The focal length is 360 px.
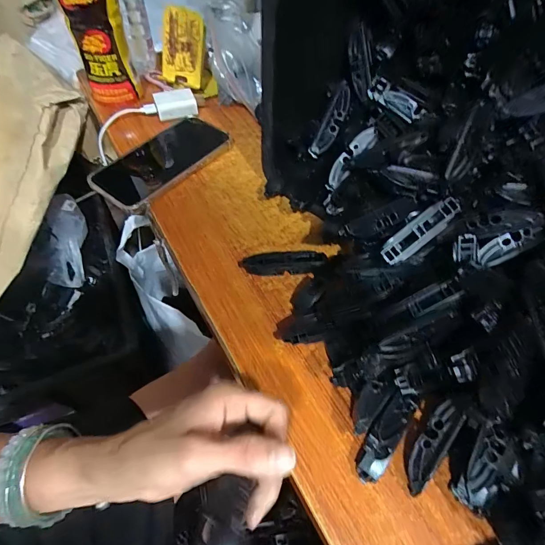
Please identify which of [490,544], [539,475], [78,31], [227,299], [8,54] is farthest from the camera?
[8,54]

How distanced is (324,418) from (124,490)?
0.146m

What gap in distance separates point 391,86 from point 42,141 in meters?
0.541

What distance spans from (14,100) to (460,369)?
766 mm

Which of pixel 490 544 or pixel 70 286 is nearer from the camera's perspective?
pixel 490 544

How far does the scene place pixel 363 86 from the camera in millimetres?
360

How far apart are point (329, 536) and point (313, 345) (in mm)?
136

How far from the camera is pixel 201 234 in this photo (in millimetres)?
378

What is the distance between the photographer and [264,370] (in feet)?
0.984

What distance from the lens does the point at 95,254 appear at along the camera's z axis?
0.769 meters

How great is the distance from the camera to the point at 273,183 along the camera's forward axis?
39.6cm

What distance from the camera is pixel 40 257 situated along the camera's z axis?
769 mm

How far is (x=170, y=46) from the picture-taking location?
503mm

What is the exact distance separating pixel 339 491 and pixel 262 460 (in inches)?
3.93

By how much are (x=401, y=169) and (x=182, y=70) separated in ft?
1.234

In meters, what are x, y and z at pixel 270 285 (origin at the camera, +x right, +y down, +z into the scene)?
(-0.002, 0.013, 0.348)

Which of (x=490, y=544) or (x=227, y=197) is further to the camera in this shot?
(x=227, y=197)

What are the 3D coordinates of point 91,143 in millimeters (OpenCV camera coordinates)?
(-357, -255, 714)

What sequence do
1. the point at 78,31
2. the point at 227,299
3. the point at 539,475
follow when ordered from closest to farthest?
the point at 539,475 < the point at 227,299 < the point at 78,31

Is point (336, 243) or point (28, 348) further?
point (28, 348)

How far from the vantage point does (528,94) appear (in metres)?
0.274

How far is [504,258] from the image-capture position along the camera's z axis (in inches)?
10.91

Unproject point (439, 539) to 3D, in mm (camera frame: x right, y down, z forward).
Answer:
(112, 178, 233)
